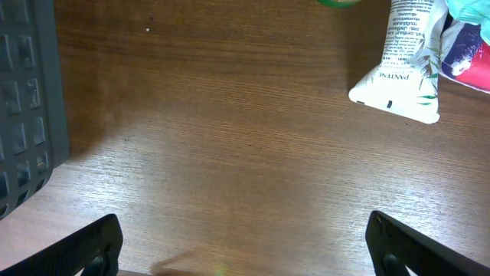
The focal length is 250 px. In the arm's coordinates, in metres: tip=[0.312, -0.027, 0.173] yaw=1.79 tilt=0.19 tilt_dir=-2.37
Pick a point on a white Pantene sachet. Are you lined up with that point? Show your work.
White Pantene sachet: at (396, 88)
Where the gripper would land: (261, 120)
Error right in the image ≈ 0.113 m
Error up in the image ≈ 0.041 m
Image right, in the arm's axes = (cos(yaw), sin(yaw)) = (cos(1.79), sin(1.79)) = (-0.217, 0.976)
Image up, in the arm's axes = (-sin(yaw), cos(yaw)) = (-0.976, -0.217)
Move = error right × image right + error up × image up = 0.113 × (-0.217, 0.976) + 0.041 × (-0.976, -0.217) = (-0.065, 0.101) m
Target = tip + move = (0.312, -0.027) + (-0.065, 0.101) = (0.247, 0.074) m
Length of the move = √((-0.065)² + 0.101²) = 0.120 m
Lined up (within 0.02 m)? 0.120 ≥ 0.02, so no
